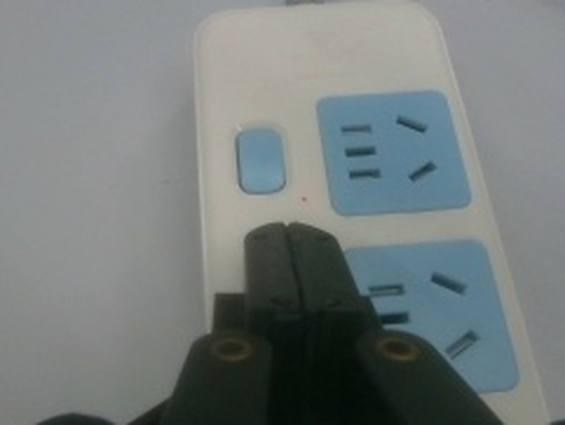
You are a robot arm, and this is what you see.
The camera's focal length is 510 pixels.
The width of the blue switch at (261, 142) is 1.2 cm.
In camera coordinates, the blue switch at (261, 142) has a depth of 13.0 cm.
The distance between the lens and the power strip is 12.9 cm.
